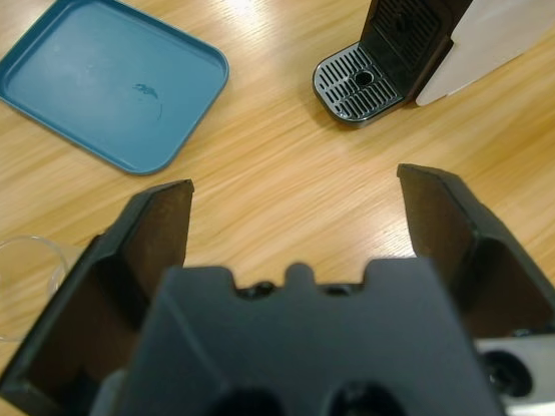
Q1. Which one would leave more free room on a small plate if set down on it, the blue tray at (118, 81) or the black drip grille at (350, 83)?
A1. The black drip grille

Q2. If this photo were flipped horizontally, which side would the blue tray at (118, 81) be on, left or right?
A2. Right

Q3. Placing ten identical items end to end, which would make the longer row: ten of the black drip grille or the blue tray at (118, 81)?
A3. The blue tray

